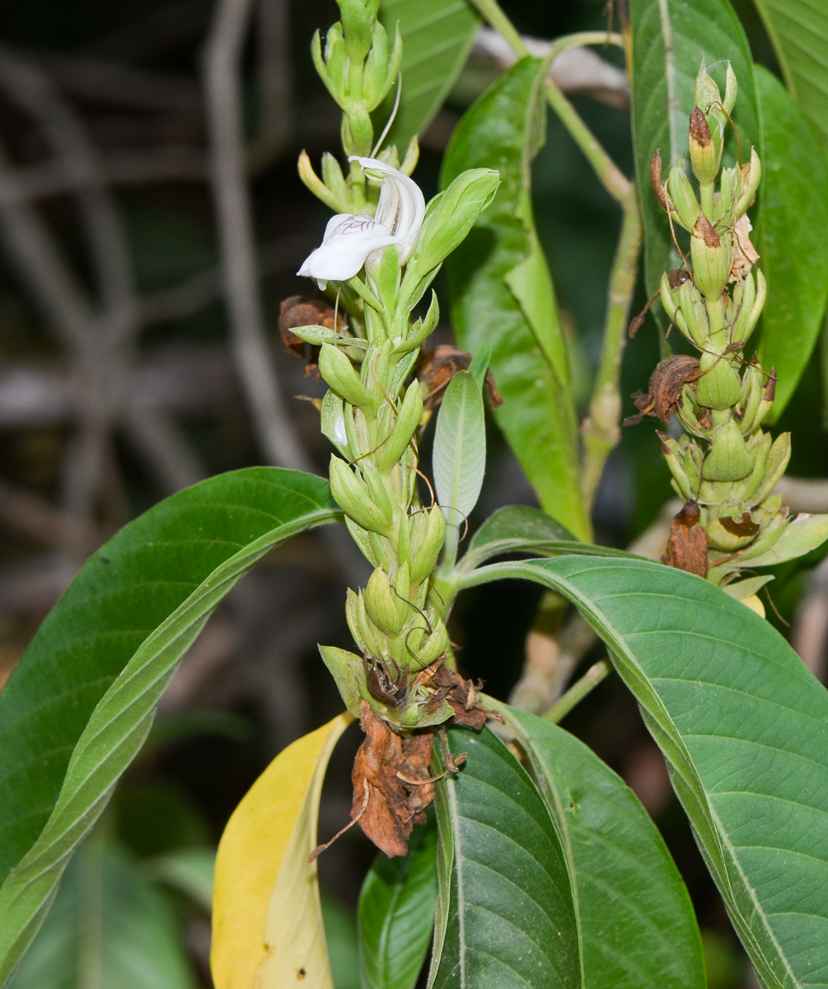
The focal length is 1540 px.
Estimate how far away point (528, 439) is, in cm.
31.9
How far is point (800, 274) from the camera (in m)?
0.302
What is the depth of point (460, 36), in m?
0.345
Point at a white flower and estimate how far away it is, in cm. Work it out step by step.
Location: (370, 229)
Opposite edges: (316, 278), (416, 183)
Size in pixels = sqrt((416 - 316)^2 + (278 - 183)^2) = 138 px
Real size: about 2.0 cm
Depth = focal length * real size / size in pixels = 1540 * 2.0 / 138 = 22.3 cm
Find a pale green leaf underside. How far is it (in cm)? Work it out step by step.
Location: (460, 448)
Opposite edges: (456, 523), (464, 371)
Size in pixels = sqrt((464 - 456)^2 + (523 - 371)^2) = 152 px
Real size: about 2.5 cm
Depth = focal length * real size / size in pixels = 1540 * 2.5 / 152 = 25.3 cm
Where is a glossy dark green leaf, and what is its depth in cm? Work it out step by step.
Location: (516, 292)
Opposite edges: (488, 90), (579, 537)
Size in pixels = sqrt((579 - 488)^2 + (537 - 90)^2) = 456 px
Real size: about 9.5 cm
Depth = focal length * real size / size in pixels = 1540 * 9.5 / 456 = 32.1 cm
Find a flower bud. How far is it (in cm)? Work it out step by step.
Location: (454, 217)
Opposite edges: (416, 274), (488, 168)
Size in pixels = sqrt((488 - 416)^2 + (274 - 168)^2) = 128 px
Real size: about 1.9 cm
Depth = focal length * real size / size in pixels = 1540 * 1.9 / 128 = 22.9 cm
